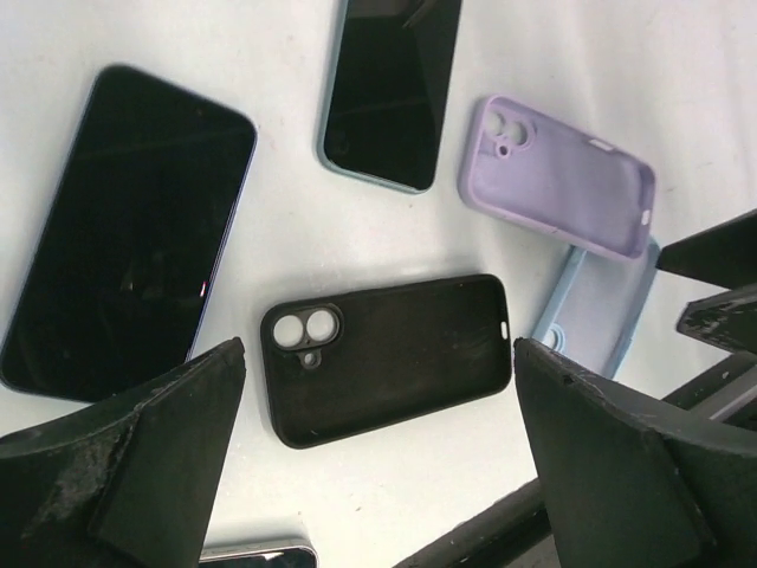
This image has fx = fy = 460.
The Euclidean distance from the gripper fingertips to the purple case @ (539, 174) is 21.1 cm.
Along where the gripper points, the separation between its tips and the black phone case @ (416, 349) is 6.2 cm.
Compared with the jaws, the black phone case @ (416, 349) is off to the right.
